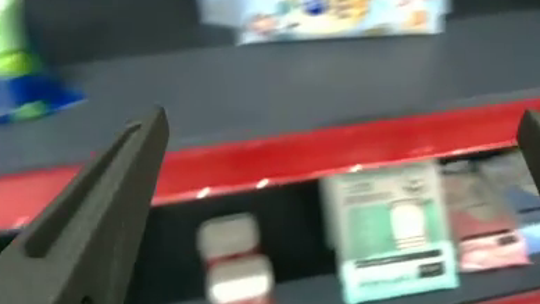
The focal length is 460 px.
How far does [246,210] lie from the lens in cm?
80.7

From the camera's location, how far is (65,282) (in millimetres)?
81

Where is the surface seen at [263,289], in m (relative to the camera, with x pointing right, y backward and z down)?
(-0.008, -0.644, 0.192)

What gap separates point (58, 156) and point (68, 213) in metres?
0.29

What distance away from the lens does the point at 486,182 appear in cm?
79.1

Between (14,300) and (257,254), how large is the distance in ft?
2.09

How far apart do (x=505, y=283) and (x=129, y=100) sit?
62.9 cm

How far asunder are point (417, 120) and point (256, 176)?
5.49 inches

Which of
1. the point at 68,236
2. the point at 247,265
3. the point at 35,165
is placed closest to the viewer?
the point at 68,236

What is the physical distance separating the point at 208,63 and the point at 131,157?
1.123 feet

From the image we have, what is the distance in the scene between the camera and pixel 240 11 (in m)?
0.44

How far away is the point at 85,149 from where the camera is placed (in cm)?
36.4

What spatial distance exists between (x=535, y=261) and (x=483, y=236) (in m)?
0.10

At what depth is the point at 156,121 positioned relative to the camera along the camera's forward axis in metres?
0.13

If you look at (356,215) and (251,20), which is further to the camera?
(356,215)

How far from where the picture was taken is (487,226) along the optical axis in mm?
727

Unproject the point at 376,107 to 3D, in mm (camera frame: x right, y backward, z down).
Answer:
(90, -373, -37)

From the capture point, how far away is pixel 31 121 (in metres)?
0.40

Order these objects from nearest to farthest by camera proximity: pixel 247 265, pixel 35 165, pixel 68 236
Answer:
pixel 68 236, pixel 35 165, pixel 247 265

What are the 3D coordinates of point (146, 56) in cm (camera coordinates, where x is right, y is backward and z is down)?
(-12.1, -46.5, -9.5)

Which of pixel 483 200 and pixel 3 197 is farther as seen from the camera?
pixel 483 200

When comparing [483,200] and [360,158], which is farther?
[483,200]

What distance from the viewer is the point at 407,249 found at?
2.246 feet
